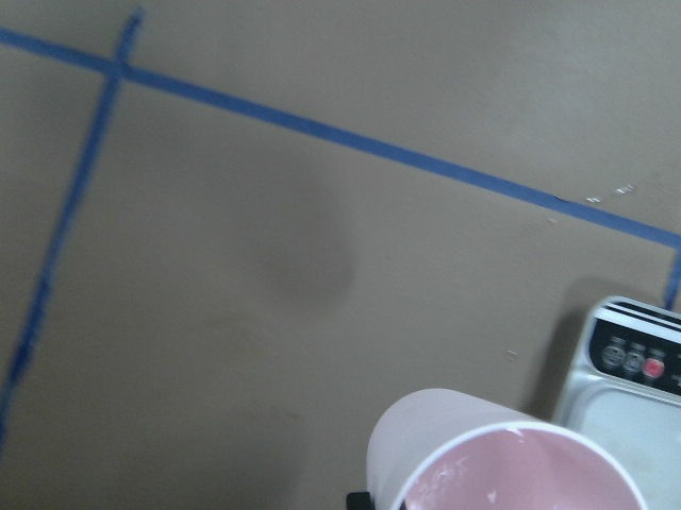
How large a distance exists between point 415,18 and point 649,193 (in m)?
0.199

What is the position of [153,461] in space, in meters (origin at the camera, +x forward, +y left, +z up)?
(0.315, 0.119, -0.130)

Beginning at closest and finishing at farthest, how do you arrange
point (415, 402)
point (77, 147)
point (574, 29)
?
point (415, 402), point (77, 147), point (574, 29)

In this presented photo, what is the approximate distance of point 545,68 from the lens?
13.00 inches

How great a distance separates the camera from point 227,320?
31.6 cm

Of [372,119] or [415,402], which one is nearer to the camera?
[415,402]

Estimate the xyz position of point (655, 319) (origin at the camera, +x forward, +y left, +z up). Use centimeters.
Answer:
(32.3, -20.6, -4.0)

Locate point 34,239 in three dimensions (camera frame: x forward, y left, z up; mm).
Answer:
(305, 189, 11)

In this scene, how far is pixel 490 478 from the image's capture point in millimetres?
200

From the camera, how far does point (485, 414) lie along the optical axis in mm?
192

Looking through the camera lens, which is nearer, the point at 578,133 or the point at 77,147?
the point at 77,147

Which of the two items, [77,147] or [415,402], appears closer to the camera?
[415,402]

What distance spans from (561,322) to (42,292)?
1.104 feet

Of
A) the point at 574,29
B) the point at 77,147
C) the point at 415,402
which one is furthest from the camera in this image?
the point at 574,29

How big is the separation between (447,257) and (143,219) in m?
0.197

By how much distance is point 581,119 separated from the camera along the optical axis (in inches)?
13.12

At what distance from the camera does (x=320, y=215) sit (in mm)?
320

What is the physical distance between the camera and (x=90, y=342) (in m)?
0.309

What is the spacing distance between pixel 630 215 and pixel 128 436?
36.3 centimetres

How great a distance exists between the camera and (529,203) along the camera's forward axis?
33.1 cm

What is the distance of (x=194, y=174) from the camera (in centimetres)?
31.2

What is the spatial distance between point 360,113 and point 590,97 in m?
0.157

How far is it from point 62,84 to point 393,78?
207mm
